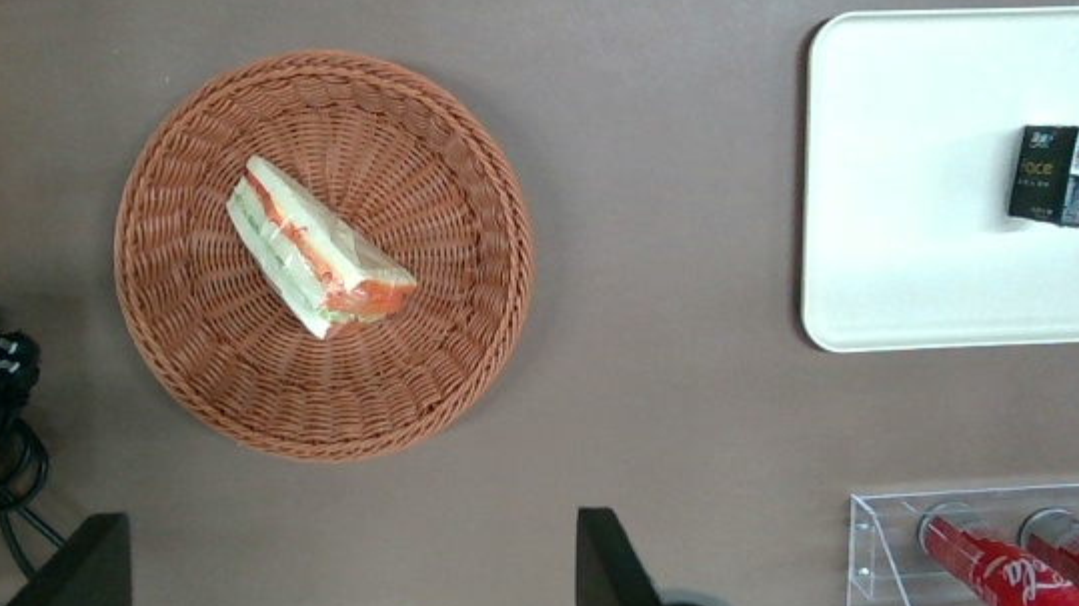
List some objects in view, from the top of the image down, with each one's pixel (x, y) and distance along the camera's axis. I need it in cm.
- round wicker basket: [397, 157], 57.3 cm
- wrapped sandwich: [329, 275], 47.7 cm

